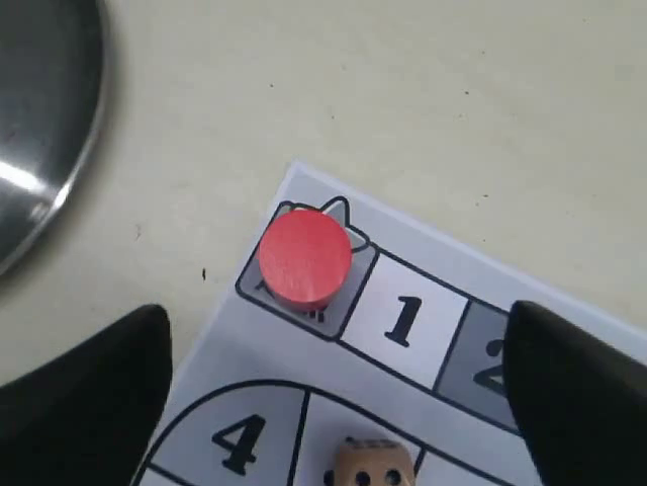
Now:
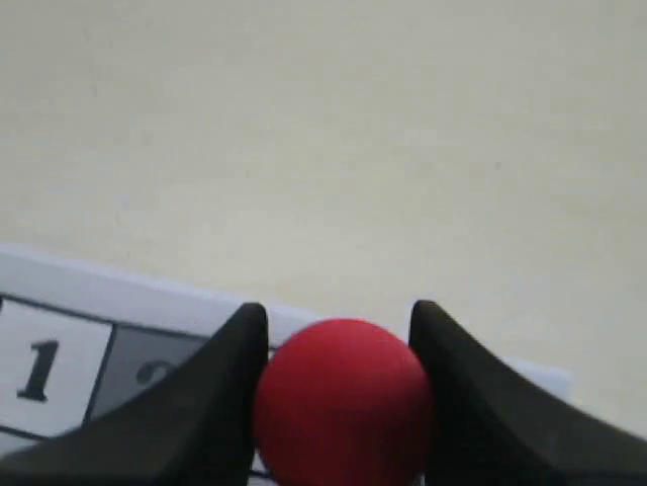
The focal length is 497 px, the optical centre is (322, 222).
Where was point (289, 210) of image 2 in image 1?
[635, 233]
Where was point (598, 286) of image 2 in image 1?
out of view
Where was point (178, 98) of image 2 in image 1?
[547, 104]
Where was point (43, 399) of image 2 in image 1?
[406, 344]
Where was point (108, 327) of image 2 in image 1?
[464, 298]
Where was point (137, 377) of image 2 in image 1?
[487, 349]
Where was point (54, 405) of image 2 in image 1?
[413, 353]
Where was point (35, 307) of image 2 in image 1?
[406, 265]
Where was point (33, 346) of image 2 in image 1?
[401, 298]
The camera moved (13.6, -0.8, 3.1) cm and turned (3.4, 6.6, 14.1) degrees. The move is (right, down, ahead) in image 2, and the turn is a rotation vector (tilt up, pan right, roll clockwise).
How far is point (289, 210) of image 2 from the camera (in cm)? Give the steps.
Match in image 1: (635, 233)
Lens distortion: small
With the camera's turn undone = (635, 233) rotated by (-3.4, -6.6, -14.1) degrees = (558, 196)
Disparity in x = 558 - 289 = 269 px
Pixels from centre = 558 - 322 = 236 px
Depth = (focal length × move right - pixels from centre × move ahead) / disparity = (497 × 13.6 - 236 × 3.1) / 269 = (6759.2 - 731.6) / 269 = 6027.6 / 269 = 22.4 cm
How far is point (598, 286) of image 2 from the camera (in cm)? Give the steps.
Match in image 1: out of view, so can't triangulate
Depth by eye ≈ 23.3 cm
